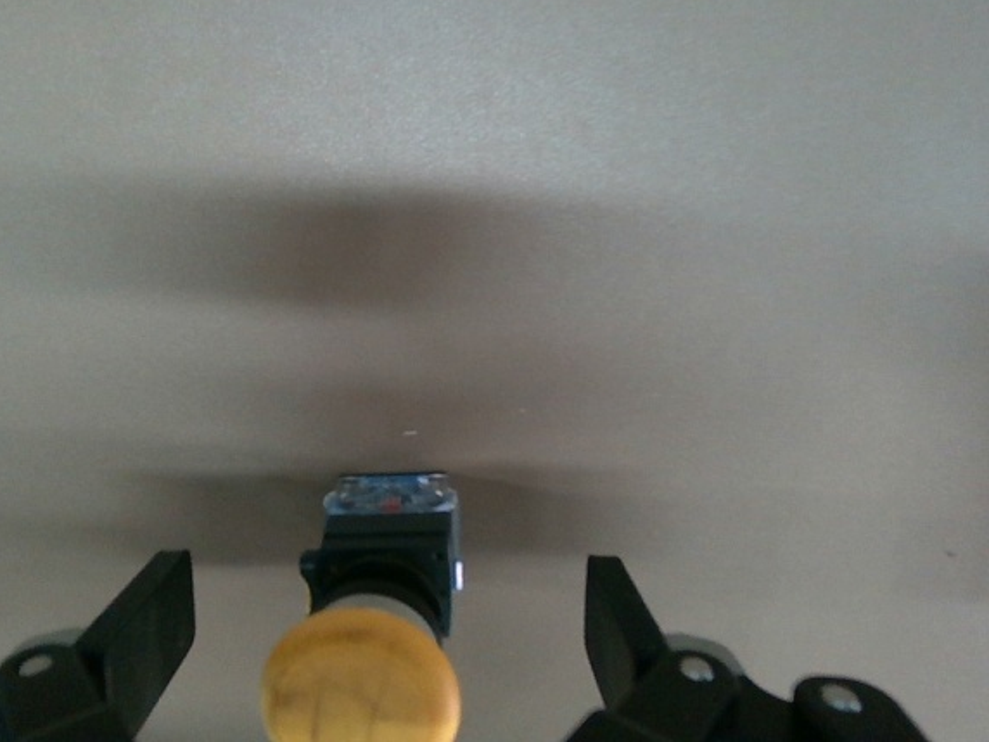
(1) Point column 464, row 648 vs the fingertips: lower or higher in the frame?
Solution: Lower
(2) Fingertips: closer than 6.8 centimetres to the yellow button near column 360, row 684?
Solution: Yes
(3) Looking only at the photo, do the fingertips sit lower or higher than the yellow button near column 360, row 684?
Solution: Higher
